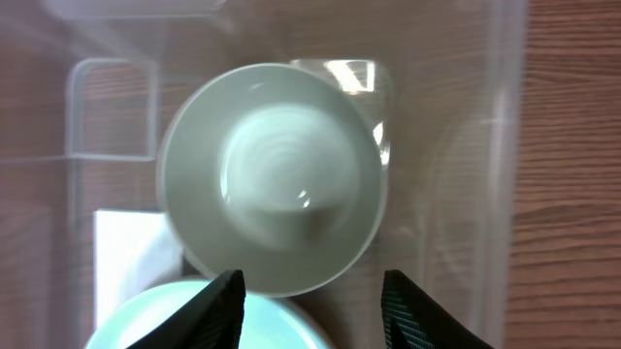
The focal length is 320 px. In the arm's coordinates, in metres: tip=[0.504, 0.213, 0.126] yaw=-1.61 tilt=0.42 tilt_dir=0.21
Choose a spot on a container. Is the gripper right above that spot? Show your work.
Container: at (107, 61)
Going straight down, the gripper lands at: (327, 219)
Offset right in the picture ≈ -0.172 m
Offset up in the picture ≈ 0.117 m
Picture right, in the arm's axes = (cos(yaw), sin(yaw)) = (cos(-1.61), sin(-1.61)) = (-0.039, -0.999)
Picture up, in the arm's axes = (-sin(yaw), cos(yaw)) = (0.999, -0.039)
Move = offset right × picture right + offset up × picture up = -0.172 × (-0.039, -0.999) + 0.117 × (0.999, -0.039) = (0.124, 0.167) m
Target = tip + move = (0.504, 0.213) + (0.124, 0.167) = (0.628, 0.380) m
Distance to move = √(0.124² + 0.167²) = 0.208 m
Lined up (within 0.02 m)? 0.208 ≥ 0.02, so no
